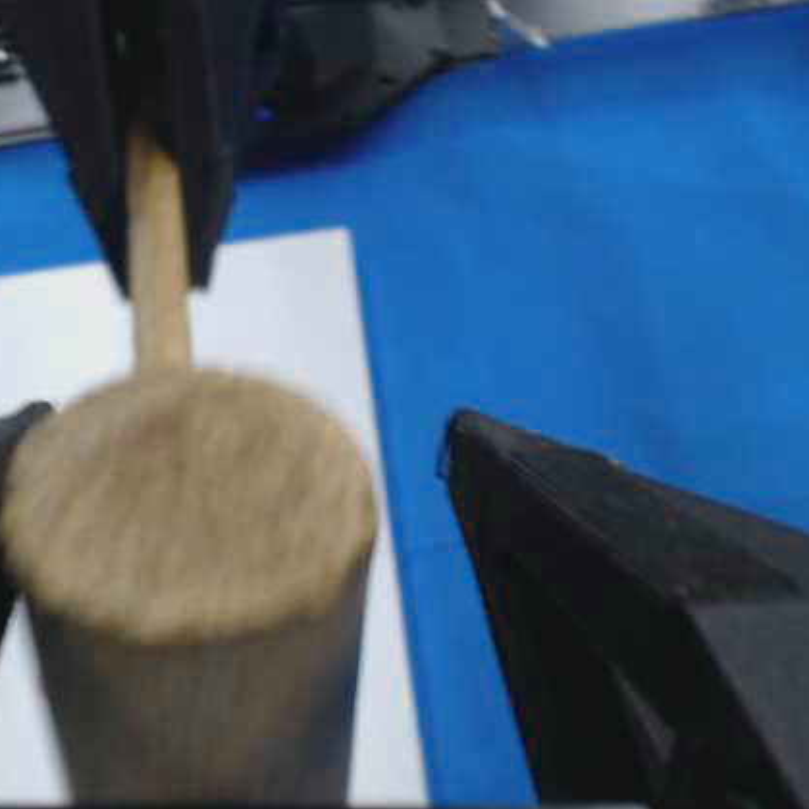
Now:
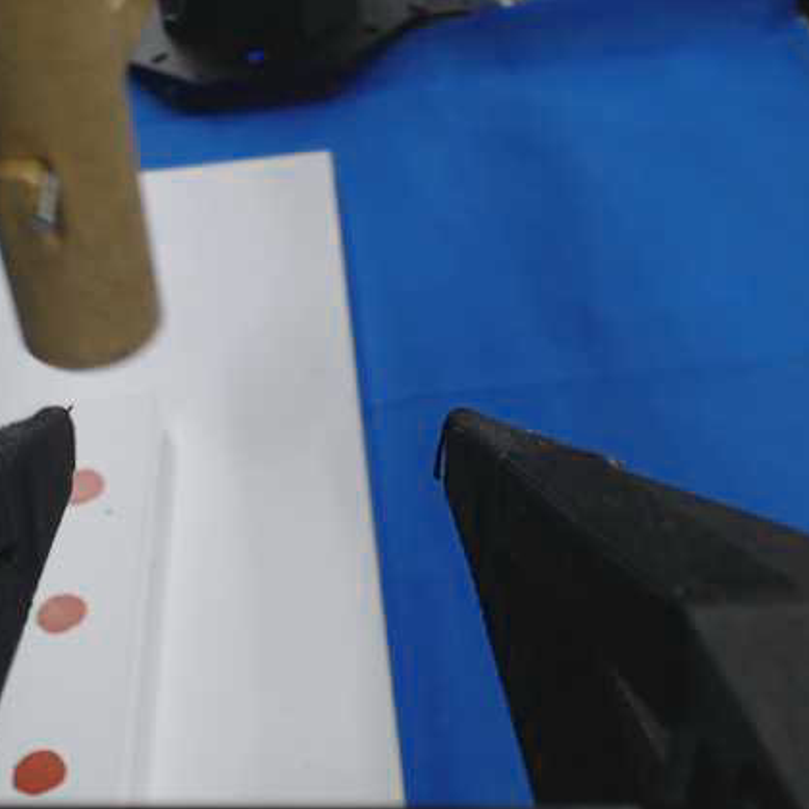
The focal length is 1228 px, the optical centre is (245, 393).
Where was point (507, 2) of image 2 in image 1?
[540, 43]
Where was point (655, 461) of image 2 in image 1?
hidden
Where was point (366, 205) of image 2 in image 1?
[391, 289]
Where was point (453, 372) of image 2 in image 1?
hidden
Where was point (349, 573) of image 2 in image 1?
[392, 779]
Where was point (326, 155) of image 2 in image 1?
[343, 228]
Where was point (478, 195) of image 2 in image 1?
[518, 275]
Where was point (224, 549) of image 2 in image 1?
hidden
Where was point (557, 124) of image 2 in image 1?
[603, 184]
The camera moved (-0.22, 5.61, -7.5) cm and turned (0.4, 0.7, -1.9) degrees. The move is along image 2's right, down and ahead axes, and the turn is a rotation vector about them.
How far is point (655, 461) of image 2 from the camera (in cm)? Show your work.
In image 1: hidden, so can't triangulate
Depth by eye ≈ 47.7 cm
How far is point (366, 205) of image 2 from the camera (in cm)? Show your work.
In image 1: (391, 289)
Lens distortion: small
Corrected for the turn = (391, 289) rotated by (-0.4, -0.7, 1.9) degrees = (379, 302)
Disparity in y = 302 - 205 = 97 px
Pixels from centre = 302 - 393 = -91 px
Depth = (focal length × move down - pixels from centre × move ahead) / disparity = (1228 × 5.61 - (-91) × (-7.5)) / 97 = (6889.08 - 682.5) / 97 = 6206.58 / 97 = 64.0 cm
